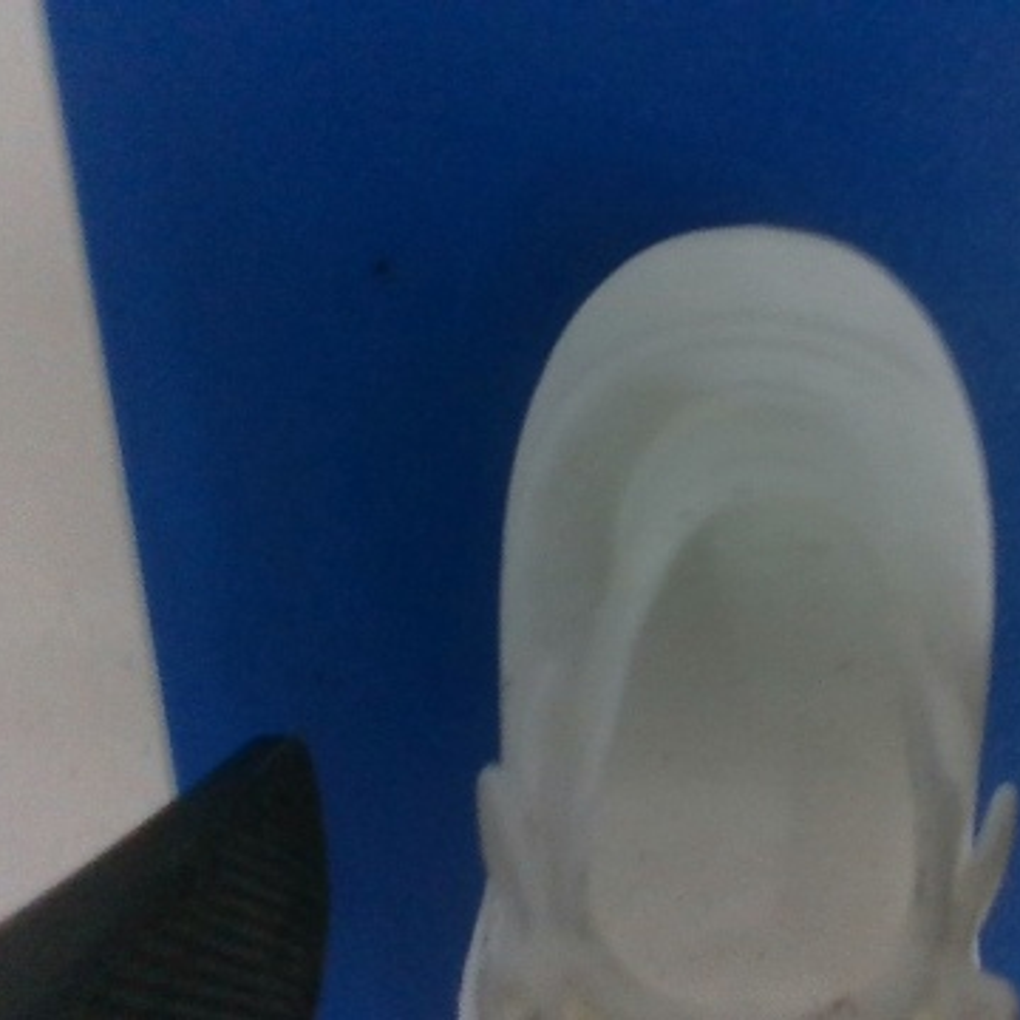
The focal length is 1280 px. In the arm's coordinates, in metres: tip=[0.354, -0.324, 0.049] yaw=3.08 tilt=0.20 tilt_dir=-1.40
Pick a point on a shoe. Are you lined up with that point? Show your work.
Shoe: pixel (738, 653)
Going straight down, the gripper lands at: (723, 776)
Offset right in the image ≈ 0.002 m
Offset up in the image ≈ 0.013 m
Image right, in the arm's axes = (cos(yaw), sin(yaw)) = (cos(3.08), sin(3.08)) = (-0.998, 0.062)
Image up, in the arm's axes = (-sin(yaw), cos(yaw)) = (-0.062, -0.998)
Move = offset right × image right + offset up × image up = 0.002 × (-0.998, 0.062) + 0.013 × (-0.062, -0.998) = (-0.003, -0.013) m
Target = tip + move = (0.354, -0.324) + (-0.003, -0.013) = (0.351, -0.337) m
Distance to move = √((-0.003)² + (-0.013)²) = 0.013 m
Lined up (within 0.02 m)? 0.013 < 0.02, so yes
